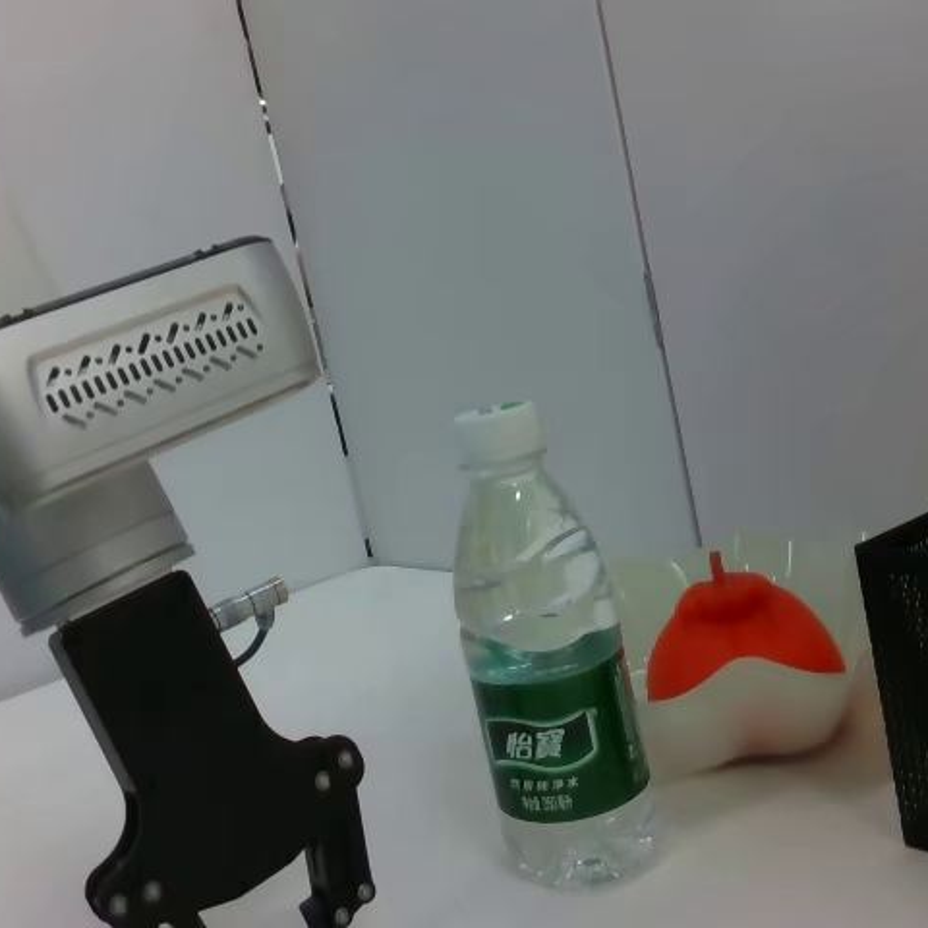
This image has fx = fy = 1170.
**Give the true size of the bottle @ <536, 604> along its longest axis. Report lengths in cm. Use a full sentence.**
The estimate for the length of the bottle @ <536, 604> is 17.6 cm.

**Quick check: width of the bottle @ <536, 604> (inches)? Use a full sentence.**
The estimated width of the bottle @ <536, 604> is 2.2 in.

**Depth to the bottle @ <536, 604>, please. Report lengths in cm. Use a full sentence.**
The estimated depth of the bottle @ <536, 604> from the camera is 41.6 cm.

